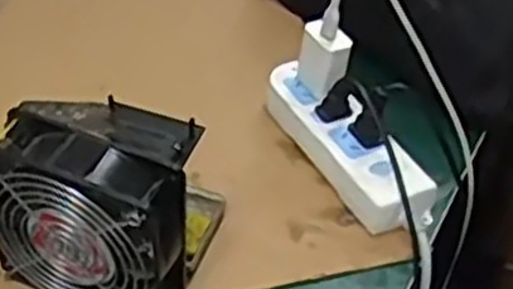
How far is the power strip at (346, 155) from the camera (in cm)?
64.6
